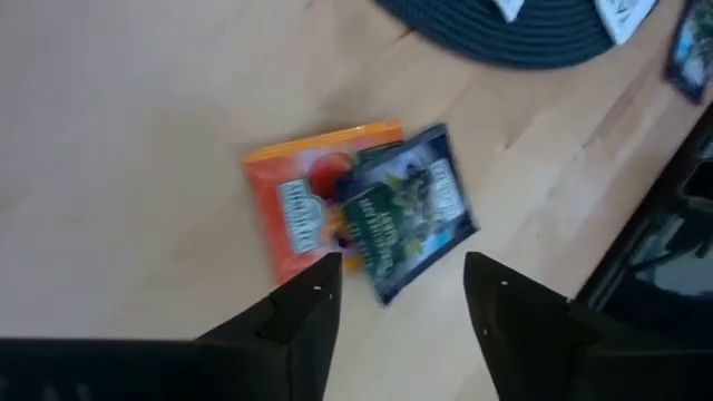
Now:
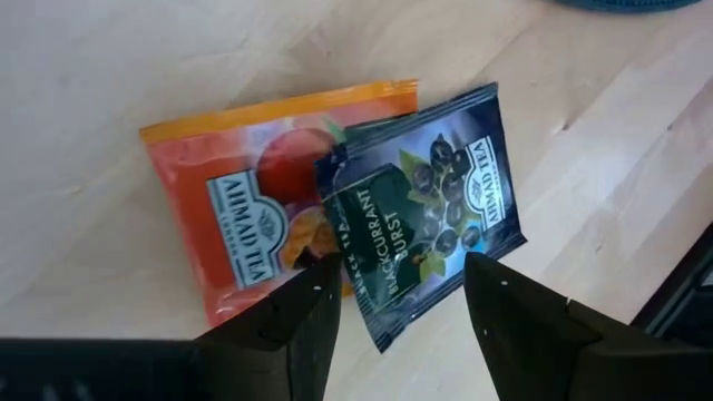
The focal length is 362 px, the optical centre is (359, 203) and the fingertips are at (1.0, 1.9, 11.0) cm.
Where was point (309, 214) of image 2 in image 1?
[337, 207]
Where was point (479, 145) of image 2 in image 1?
[438, 165]
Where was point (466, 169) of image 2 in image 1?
[430, 181]
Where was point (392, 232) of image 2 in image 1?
[386, 225]
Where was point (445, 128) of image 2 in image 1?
[414, 155]
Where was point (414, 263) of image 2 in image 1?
[402, 246]
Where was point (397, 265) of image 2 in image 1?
[390, 248]
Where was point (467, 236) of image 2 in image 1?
[436, 226]
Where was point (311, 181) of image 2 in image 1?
[337, 188]
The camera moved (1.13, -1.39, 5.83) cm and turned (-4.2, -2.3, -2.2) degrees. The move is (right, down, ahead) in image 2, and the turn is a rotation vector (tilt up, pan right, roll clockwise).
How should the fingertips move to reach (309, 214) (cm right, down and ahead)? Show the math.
Same point in image 1: (337, 207)
Lens distortion: small
Without the rotation = (337, 207) rotated by (4.2, 2.3, 2.2) degrees = (352, 180)
Shift in x = 352 − 309 = 43 px
Pixels from centre = 352 − 359 = -7 px
Depth = (focal length × move right − pixels from centre × move ahead) / shift = (362 × 1.13 − (-7) × 5.83) / 43 = (409.06 − (-40.81)) / 43 = 449.87 / 43 = 10.5 cm
Right of the camera = (x − centre x) × depth / focal length = (309 − 359) × 10.5 / 362 = -1.5 cm
Down from the camera = (y − centre y) × depth / focal length = (214 − 203) × 10.5 / 362 = 0.3 cm
From the fingertips = (right, down, depth) − fingertips = (-1.5, 0.3, 10.5) − (1.0, 1.9, 11.0) = (-2.5, -1.6, -0.5) cm
Would closing now pinch that exact spot? maybe
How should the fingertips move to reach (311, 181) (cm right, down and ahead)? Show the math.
Same point in image 1: (337, 188)
Lens distortion: small
Without the rotation = (337, 188) rotated by (4.2, 2.3, 2.2) degrees = (353, 161)
Shift in x = 353 − 311 = 42 px
Pixels from centre = 353 − 359 = -6 px
Depth = (focal length × move right − pixels from centre × move ahead) / shift = (362 × 1.13 − (-6) × 5.83) / 42 = (409.06 − (-34.98)) / 42 = 444.04 / 42 = 10.6 cm
Right of the camera = (x − centre x) × depth / focal length = (311 − 359) × 10.6 / 362 = -1.4 cm
Down from the camera = (y − centre y) × depth / focal length = (181 − 203) × 10.6 / 362 = -0.6 cm
From the fingertips = (right, down, depth) − fingertips = (-1.4, -0.6, 10.6) − (1.0, 1.9, 11.0) = (-2.4, -2.5, -0.4) cm
Would closing now pinch that exact spot? no
